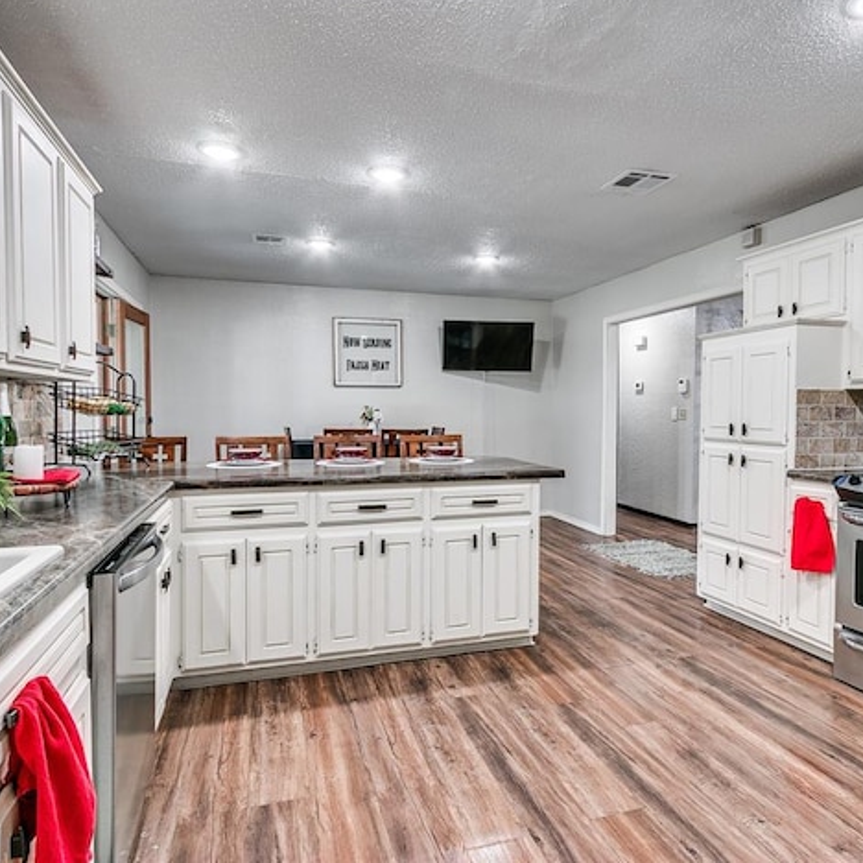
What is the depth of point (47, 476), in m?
2.131
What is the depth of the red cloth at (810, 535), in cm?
318.2
